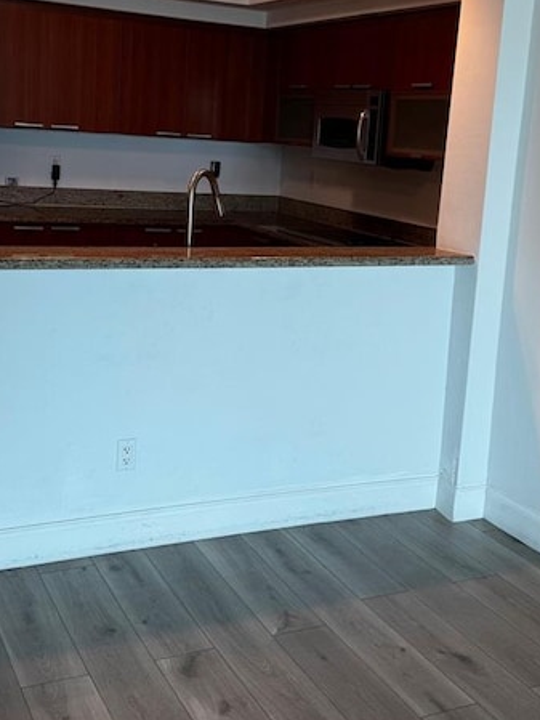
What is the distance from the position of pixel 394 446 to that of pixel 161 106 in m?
3.01

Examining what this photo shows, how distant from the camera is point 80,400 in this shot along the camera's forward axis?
2945 millimetres

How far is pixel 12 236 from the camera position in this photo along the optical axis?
5148 mm

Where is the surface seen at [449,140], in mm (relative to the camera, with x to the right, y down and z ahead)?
(701, -856, 3405)

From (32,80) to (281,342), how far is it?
2873mm

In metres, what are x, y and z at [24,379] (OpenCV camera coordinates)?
(-0.77, 0.06, 2.85)

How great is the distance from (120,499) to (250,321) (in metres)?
0.74

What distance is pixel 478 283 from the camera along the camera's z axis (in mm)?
3334

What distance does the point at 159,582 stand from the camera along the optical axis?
9.65 feet

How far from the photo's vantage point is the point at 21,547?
2974mm

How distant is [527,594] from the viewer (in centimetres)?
303

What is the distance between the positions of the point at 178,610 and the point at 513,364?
59.2 inches

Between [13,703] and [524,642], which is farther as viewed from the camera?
[524,642]

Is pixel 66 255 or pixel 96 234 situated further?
pixel 96 234

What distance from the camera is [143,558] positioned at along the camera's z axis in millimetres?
3091

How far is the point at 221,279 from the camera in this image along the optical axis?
3054mm

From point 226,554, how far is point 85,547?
18.7 inches

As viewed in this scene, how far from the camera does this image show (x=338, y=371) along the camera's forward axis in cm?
335

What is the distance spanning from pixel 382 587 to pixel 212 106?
3.64m

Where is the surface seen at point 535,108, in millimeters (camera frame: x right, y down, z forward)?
(960, -906, 3132)

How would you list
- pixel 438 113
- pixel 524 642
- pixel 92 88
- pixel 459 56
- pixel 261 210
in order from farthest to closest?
pixel 261 210, pixel 92 88, pixel 438 113, pixel 459 56, pixel 524 642

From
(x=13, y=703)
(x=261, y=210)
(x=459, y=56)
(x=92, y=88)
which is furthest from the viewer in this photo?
(x=261, y=210)

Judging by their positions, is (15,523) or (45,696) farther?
(15,523)
